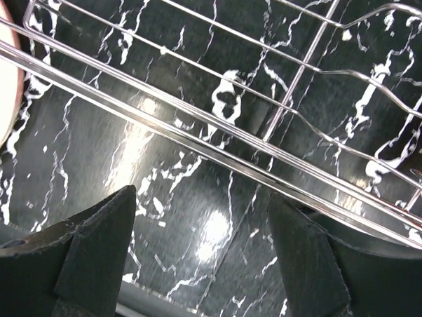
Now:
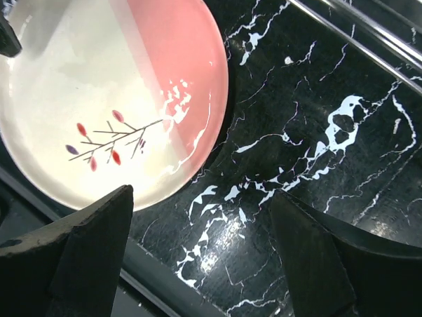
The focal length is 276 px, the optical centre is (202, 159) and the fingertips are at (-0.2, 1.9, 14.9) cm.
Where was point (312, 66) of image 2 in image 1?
[186, 50]
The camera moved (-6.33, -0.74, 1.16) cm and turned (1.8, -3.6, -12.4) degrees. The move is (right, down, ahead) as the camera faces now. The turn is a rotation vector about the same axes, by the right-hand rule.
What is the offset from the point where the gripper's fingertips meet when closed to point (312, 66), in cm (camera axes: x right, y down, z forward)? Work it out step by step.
Match in image 1: (186, 50)
Lens distortion: small
Corrected for the turn = (186, 50) rotated by (-1.8, 3.6, 12.4) degrees = (226, 61)
Disparity in x = 226 - 312 = -86 px
Pixels from centre = 226 - 202 = 24 px
Depth = (focal length * move right - pixels from centre * move ahead) / disparity = (276 * (-6.33) - 24 * 1.16) / (-86) = (-1747.08 - 27.84) / (-86) = -1774.92 / (-86) = 20.6 cm
Right of the camera = (x - centre x) * depth / focal length = (312 - 202) * 20.6 / 276 = 8.2 cm
Down from the camera = (y - centre y) * depth / focal length = (66 - 159) * 20.6 / 276 = -6.9 cm
Offset = (right, down, depth) - fingertips = (8.2, -6.9, 20.6) - (-0.2, 1.9, 14.9) = (8.4, -8.8, 5.7) cm
Between the fingers? no
